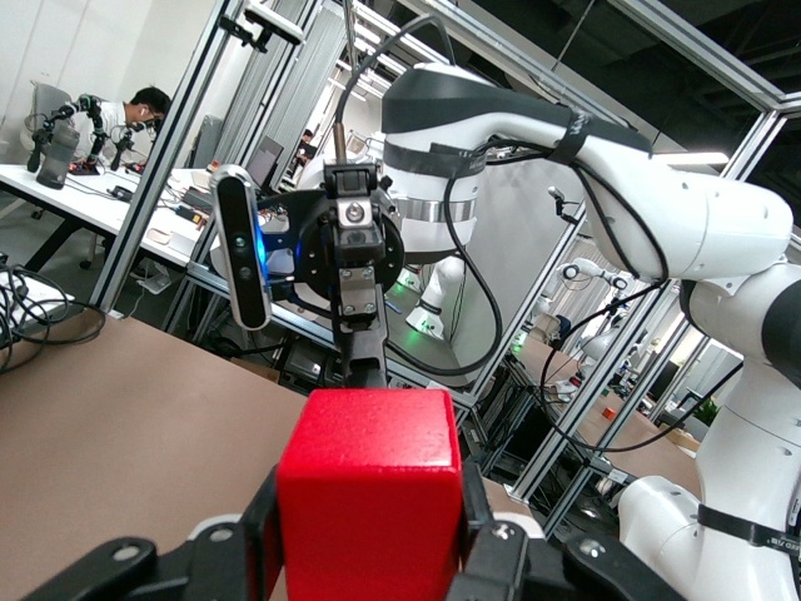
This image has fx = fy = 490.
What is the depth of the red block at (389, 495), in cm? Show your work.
Actual size ~ 4.7 cm
Opposite edges: (278, 495), (461, 495)
Size in the image = 461 - 278 = 183 px
Depth = focal length * actual size / size in the image = 490 * 4.7 / 183 = 12.6 cm
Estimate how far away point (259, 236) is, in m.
0.314
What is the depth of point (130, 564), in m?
0.104
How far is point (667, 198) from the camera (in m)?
0.413
